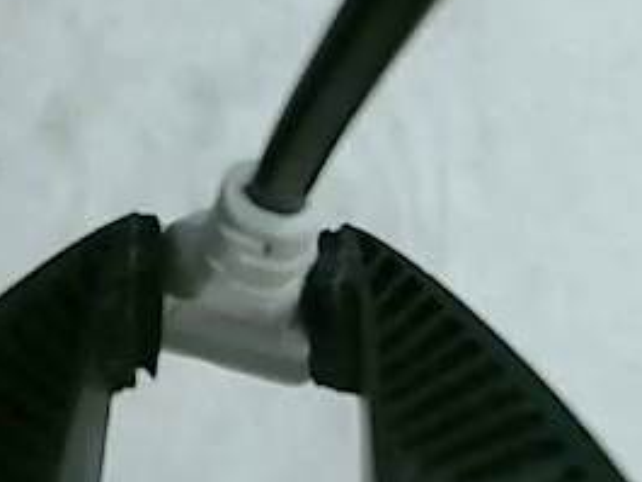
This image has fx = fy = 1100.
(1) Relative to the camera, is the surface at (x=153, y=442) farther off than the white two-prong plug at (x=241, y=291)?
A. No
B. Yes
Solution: B.
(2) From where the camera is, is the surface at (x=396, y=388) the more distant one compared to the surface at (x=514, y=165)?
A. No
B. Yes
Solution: A.
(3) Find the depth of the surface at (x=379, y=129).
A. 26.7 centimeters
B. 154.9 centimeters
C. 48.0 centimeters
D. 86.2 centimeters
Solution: A.
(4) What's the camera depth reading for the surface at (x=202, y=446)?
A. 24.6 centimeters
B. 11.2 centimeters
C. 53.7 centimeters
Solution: A.
